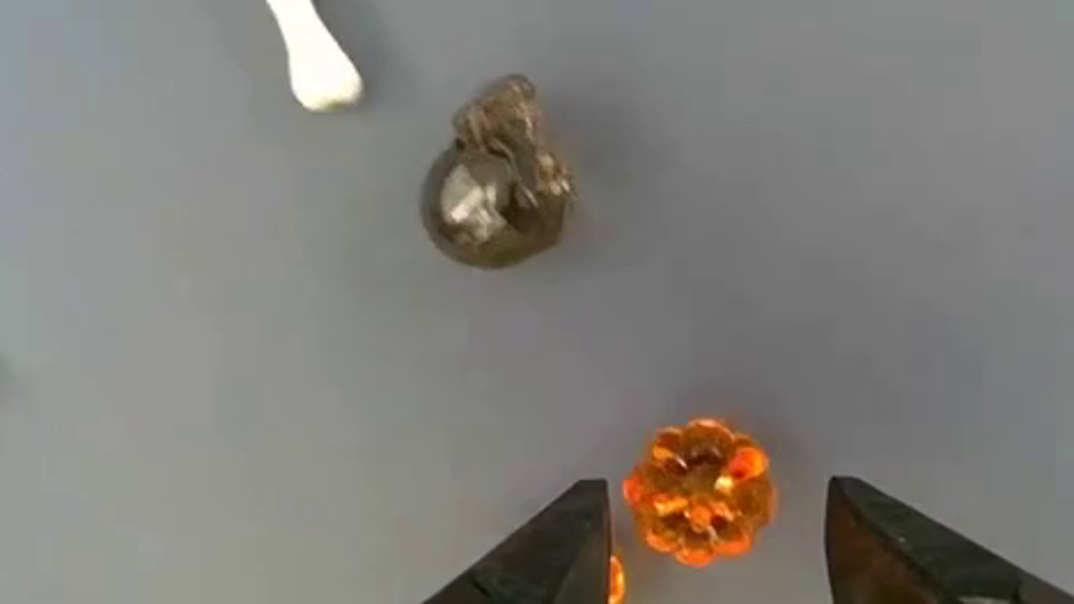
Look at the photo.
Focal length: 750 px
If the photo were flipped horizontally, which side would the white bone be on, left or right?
right

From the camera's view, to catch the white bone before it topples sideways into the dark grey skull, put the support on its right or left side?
right

